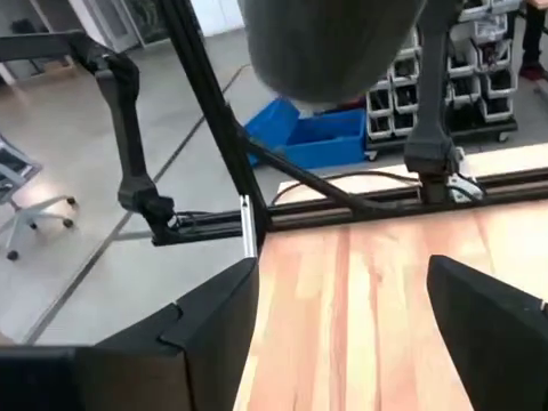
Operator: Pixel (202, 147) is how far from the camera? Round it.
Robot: approx. 3.7m
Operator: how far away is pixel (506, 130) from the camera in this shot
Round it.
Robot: approx. 2.2m
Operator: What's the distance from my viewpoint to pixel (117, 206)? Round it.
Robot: approx. 3.3m
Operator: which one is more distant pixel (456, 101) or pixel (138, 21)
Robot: pixel (138, 21)
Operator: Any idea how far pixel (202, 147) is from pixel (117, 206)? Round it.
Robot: approx. 1.0m
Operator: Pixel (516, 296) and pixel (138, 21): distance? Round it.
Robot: approx. 6.9m
